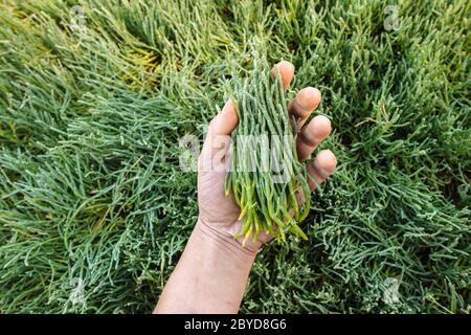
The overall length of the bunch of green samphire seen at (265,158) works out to 15.5 centimeters.
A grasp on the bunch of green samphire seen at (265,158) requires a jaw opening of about 5.5 centimeters.
